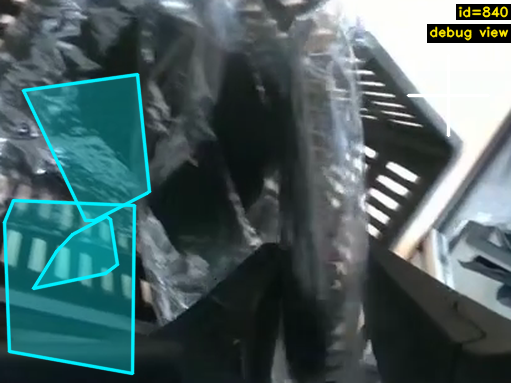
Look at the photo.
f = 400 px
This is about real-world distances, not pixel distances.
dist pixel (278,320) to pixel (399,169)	9.8 centimetres
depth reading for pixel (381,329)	8.5 centimetres
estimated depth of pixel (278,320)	9.3 centimetres
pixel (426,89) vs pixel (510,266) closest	pixel (426,89)
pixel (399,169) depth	16.4 centimetres
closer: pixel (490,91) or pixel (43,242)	pixel (43,242)
